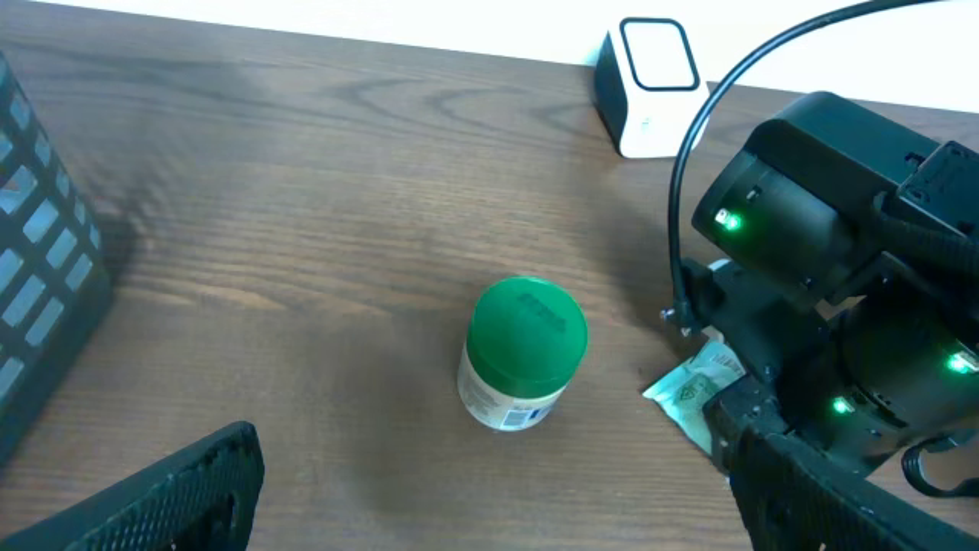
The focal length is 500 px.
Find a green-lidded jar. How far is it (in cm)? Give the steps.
Position in the image: (525, 349)
Edges: (467, 337), (574, 372)
Span in pixels = sqrt((574 - 467)^2 + (372 - 337)^2) = 113 px
Real span ≈ 6.1 cm
Depth = focal length * real span / span in pixels = 500 * 6.1 / 113 = 27.0 cm
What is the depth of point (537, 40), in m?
0.561
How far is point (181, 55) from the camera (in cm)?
49.1
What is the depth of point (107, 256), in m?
0.354
